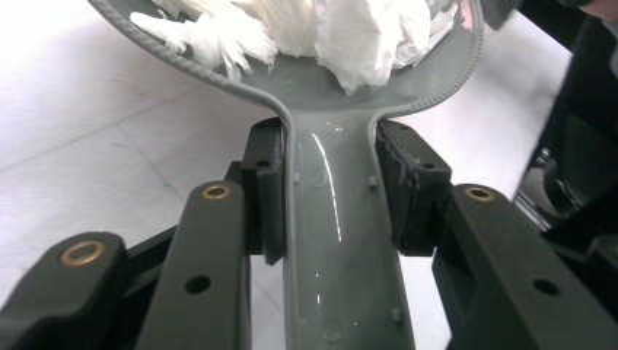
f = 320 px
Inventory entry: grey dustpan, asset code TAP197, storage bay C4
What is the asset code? TAP197
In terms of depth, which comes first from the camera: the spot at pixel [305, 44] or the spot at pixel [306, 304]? spot at pixel [306, 304]
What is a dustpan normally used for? It is used to collect swept-up dirt and debris so it can be thrown away.
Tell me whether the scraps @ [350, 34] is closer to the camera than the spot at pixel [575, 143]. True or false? True
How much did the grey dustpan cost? I can't tell the dustpan's price from the photo.
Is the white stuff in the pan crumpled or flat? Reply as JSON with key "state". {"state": "crumpled"}
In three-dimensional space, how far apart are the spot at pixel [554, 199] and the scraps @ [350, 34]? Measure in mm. 824
